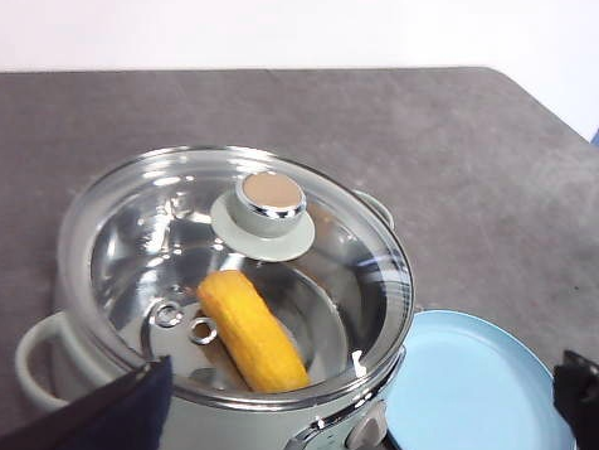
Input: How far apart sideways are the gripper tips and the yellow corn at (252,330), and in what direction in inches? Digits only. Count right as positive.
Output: -3.3
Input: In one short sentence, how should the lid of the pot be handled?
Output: The lid should be grasped by its central knob and lifted straight up with care, as it appears to be made of glass.
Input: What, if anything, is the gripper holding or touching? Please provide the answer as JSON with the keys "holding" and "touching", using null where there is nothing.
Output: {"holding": null, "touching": null}
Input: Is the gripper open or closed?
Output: It is open.
